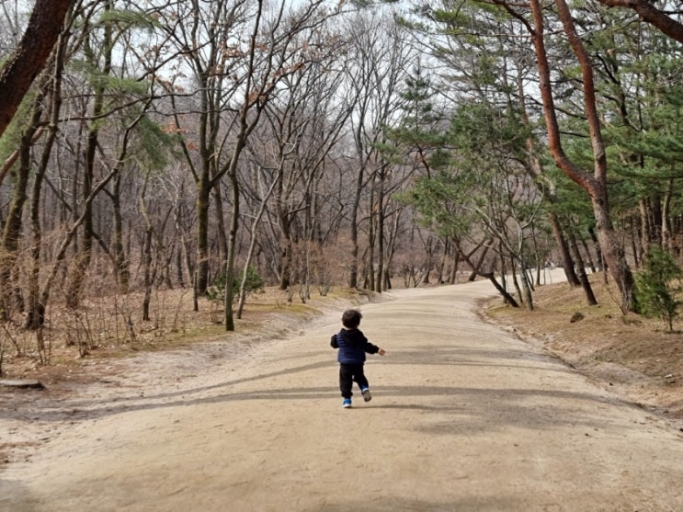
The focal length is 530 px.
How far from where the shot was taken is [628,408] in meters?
6.57

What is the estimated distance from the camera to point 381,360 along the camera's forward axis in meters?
9.12

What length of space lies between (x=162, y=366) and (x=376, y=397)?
4.59 m

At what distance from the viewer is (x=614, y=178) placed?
49.8ft

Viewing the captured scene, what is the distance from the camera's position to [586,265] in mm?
62531

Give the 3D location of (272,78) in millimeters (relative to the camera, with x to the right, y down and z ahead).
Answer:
(-2224, -5724, 17203)

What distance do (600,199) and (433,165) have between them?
610 inches

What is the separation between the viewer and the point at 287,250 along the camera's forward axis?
24859mm

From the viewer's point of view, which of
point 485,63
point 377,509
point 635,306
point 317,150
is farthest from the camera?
point 317,150

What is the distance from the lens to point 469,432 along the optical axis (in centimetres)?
508

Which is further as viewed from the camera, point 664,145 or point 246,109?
point 246,109

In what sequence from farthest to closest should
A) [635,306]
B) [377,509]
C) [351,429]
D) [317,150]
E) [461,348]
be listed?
[317,150], [635,306], [461,348], [351,429], [377,509]

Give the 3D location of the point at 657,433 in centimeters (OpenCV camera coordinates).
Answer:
(326, 183, 549)

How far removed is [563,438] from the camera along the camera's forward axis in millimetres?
5051

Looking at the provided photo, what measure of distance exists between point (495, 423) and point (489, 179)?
53.5 ft

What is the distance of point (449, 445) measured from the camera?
469cm

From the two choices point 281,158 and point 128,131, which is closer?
point 128,131

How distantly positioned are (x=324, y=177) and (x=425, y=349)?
109 feet

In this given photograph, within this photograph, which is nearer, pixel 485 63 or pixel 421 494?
pixel 421 494

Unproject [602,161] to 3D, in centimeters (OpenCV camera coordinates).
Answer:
(549, -199, 1121)

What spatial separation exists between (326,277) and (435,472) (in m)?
22.8

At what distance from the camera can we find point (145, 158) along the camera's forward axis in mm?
17438

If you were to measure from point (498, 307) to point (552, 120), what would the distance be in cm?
1424
